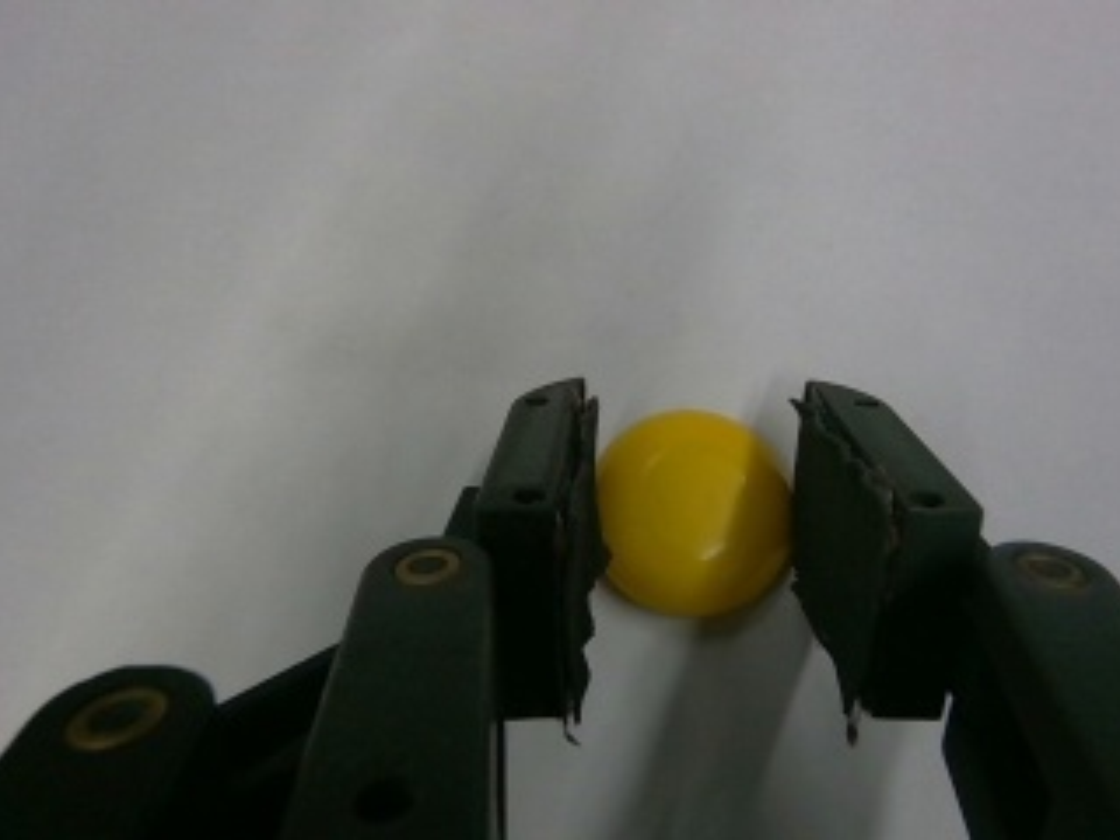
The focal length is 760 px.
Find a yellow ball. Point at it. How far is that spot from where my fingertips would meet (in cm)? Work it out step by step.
Where the fingertips would meet: at (687, 471), depth ≈ 11.4 cm
Yellow ball: at (691, 488), depth ≈ 9.1 cm
Forward = object depth - fingertip depth = 9.1 - 11.4 = -2.3 cm
Right of the fingertips ≈ -0.1 cm
Down from the fingertips ≈ 0.1 cm
Distance = sqrt(forward^2 + right^2 + down^2) = sqrt((-2.3)^2 + (-0.1)^2 + 0.1^2) = 2.3 cm
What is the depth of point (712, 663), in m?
0.107
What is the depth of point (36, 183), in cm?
13.3
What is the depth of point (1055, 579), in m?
0.067
